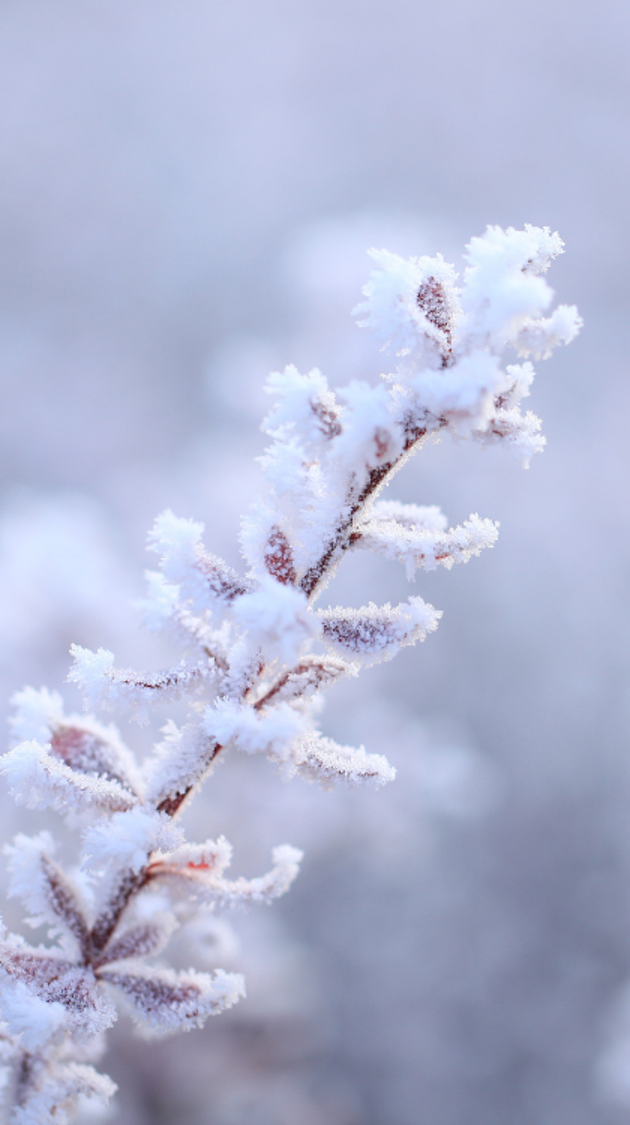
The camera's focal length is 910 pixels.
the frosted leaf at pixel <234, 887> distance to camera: 12 cm
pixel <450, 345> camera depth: 10 cm
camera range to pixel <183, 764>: 11 cm
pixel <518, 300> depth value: 9 cm
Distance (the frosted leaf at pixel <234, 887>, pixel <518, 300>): 8 cm
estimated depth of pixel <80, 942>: 13 cm
